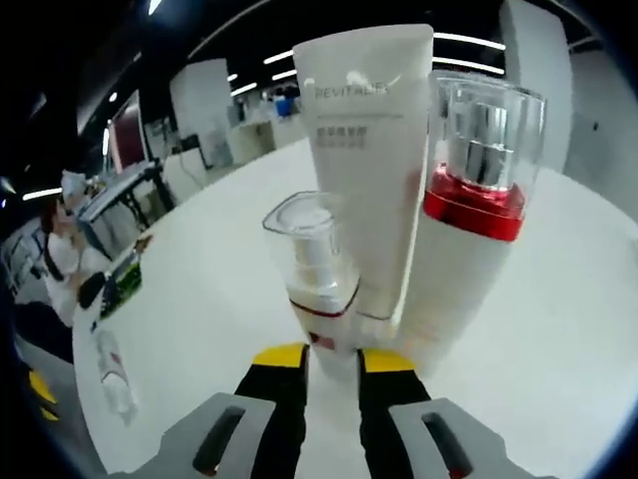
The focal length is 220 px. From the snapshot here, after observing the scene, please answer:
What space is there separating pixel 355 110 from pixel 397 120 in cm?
1.5

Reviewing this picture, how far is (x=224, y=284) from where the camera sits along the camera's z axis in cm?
22.5

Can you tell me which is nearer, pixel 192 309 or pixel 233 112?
pixel 192 309

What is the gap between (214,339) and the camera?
0.169 metres

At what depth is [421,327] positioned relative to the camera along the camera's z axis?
9.3 centimetres

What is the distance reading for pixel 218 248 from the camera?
0.940 feet

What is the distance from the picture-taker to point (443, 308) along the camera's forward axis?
0.254 feet

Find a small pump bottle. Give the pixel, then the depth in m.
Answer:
(315,270), 0.075 m

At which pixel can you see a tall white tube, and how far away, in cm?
[367,156], 7.3 cm

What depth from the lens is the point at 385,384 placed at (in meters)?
0.067

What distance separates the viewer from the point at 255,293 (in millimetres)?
209

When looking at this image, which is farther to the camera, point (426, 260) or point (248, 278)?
point (248, 278)

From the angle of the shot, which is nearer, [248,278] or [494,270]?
[494,270]

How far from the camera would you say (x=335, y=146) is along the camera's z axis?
3.11 inches

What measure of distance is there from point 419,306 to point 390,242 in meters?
0.034

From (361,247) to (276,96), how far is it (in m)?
4.604

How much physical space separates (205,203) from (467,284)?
0.502 metres

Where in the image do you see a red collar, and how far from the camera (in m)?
[468, 217], 0.055 m

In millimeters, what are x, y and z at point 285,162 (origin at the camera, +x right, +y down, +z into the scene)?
(-95, -214, 569)

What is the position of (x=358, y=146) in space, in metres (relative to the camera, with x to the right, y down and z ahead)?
(0.014, -0.034, 0.073)
